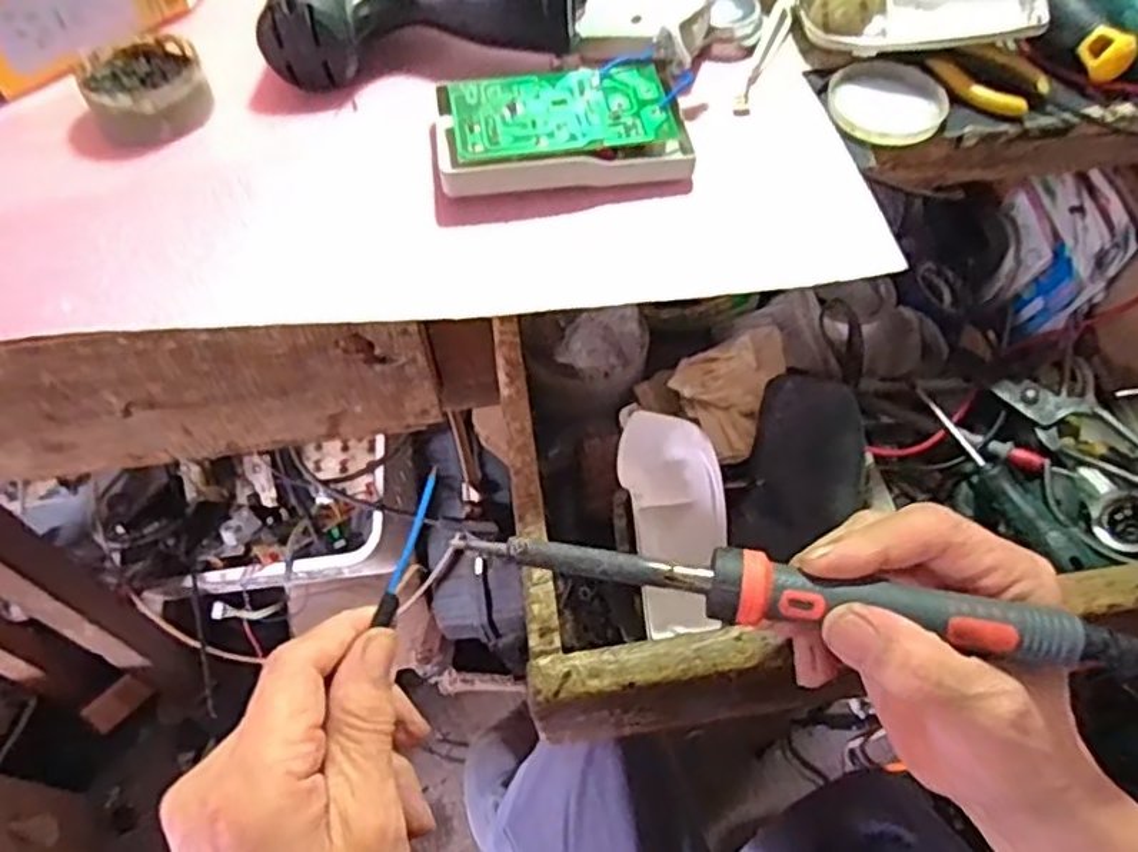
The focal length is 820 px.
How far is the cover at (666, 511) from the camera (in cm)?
42.6
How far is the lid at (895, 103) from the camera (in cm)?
40.6
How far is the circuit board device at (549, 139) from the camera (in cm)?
37.8
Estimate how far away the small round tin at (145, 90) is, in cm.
38.8
